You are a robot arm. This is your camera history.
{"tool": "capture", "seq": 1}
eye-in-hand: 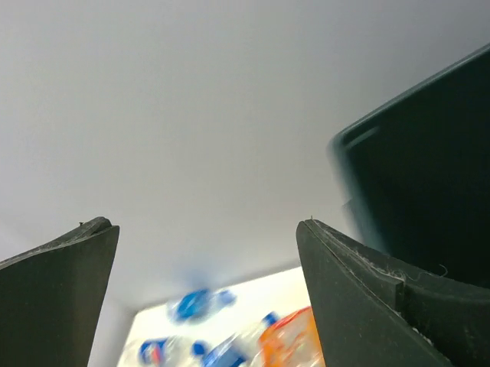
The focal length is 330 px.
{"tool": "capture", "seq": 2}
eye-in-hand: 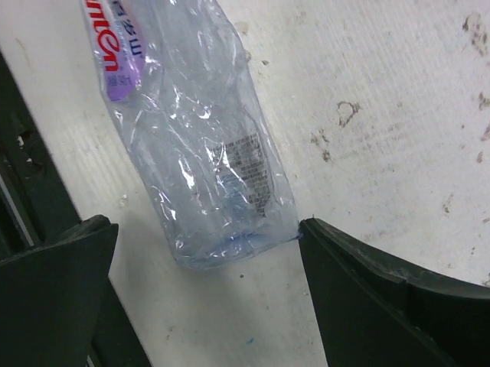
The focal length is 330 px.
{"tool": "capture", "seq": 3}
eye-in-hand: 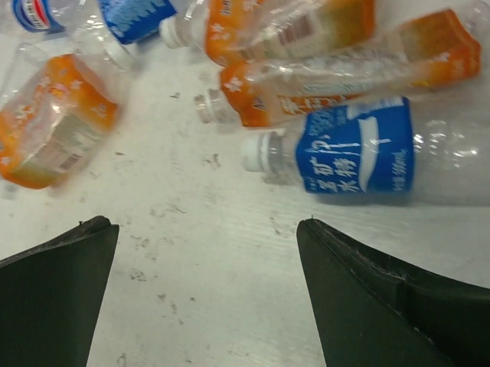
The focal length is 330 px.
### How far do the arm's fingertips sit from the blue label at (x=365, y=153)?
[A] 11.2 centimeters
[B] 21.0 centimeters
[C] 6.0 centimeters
A

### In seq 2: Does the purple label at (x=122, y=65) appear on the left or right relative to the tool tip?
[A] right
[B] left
B

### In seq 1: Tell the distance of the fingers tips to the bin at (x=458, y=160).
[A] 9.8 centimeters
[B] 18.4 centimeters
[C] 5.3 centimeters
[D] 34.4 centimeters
D

